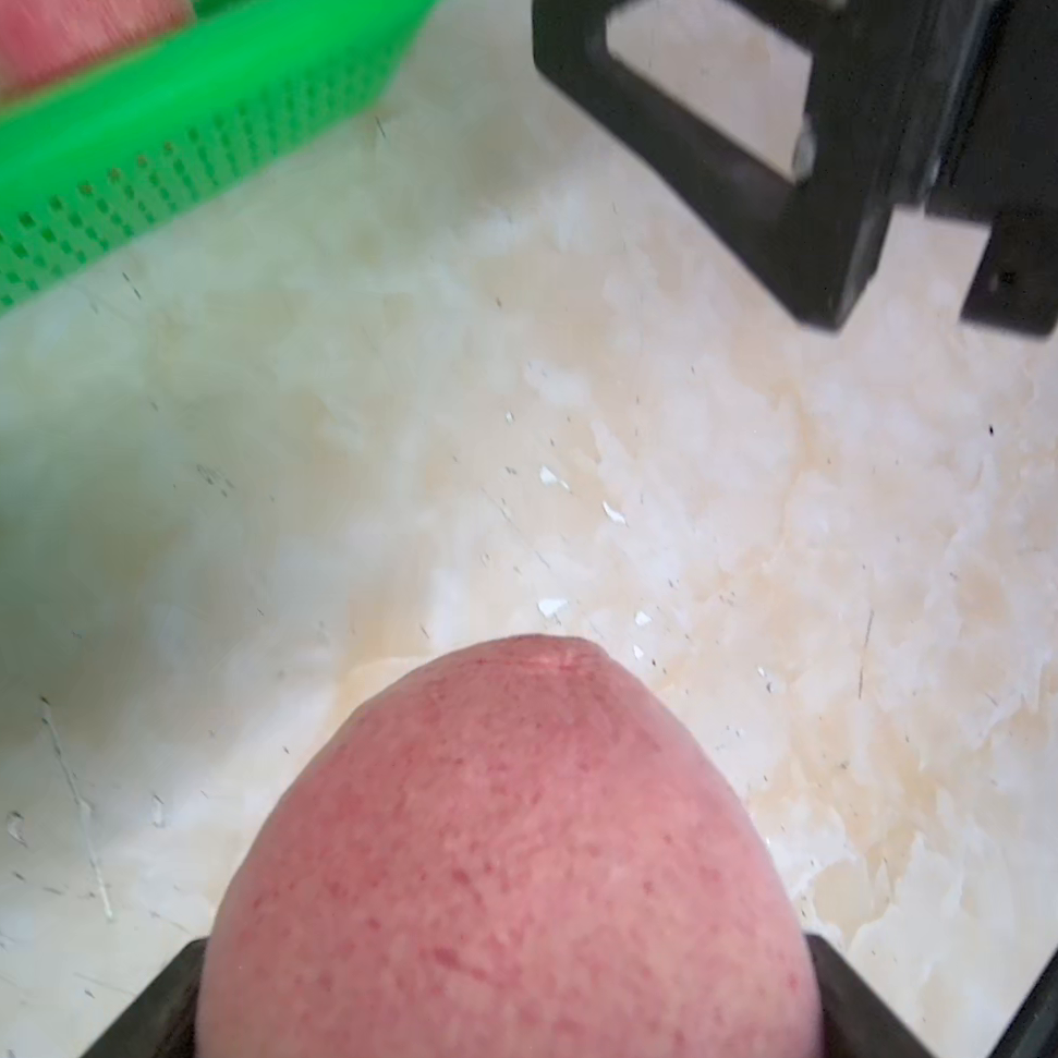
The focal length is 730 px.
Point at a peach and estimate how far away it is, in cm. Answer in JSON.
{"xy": [512, 1010], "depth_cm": 6.3}
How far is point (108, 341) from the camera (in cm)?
21.8
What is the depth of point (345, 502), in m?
0.234
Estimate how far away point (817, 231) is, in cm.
11.9
